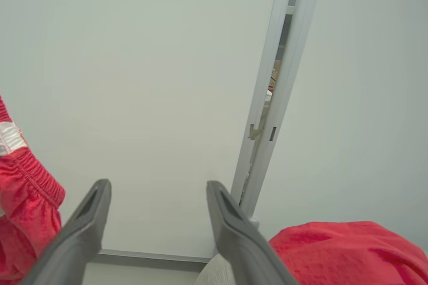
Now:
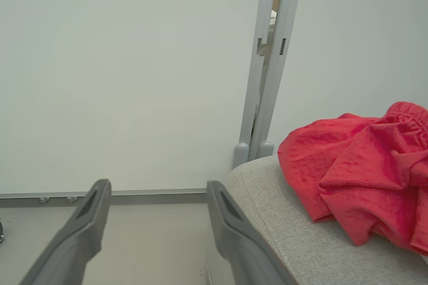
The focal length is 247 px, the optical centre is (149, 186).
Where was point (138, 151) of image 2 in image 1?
[124, 210]
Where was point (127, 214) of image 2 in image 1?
[103, 272]
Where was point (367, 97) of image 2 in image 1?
[350, 188]
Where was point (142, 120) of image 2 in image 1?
[132, 182]
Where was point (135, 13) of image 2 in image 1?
[137, 85]
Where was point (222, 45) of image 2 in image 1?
[216, 124]
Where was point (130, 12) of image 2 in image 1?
[132, 84]
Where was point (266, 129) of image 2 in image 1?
[253, 206]
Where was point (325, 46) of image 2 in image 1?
[313, 138]
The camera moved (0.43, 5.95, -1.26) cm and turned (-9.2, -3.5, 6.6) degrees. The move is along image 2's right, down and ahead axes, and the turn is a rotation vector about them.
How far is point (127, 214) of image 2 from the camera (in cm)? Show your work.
Match in image 1: (103, 272)
Lens distortion: small
Without the rotation = (103, 272) rotated by (9.2, 3.5, -6.6) degrees = (127, 233)
Shift in y = 233 - 214 = 19 px
Pixels from centre = 233 - 186 = 47 px
Depth = (focal length * move down - pixels from centre * move ahead) / shift = (247 * 5.95 - 47 * (-1.26)) / 19 = (1469.65 - (-59.22)) / 19 = 1528.87 / 19 = 80.5 cm
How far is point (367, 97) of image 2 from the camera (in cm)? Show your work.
Match in image 1: (350, 188)
Lens distortion: too large to triangulate
Depth ~ 51.2 cm
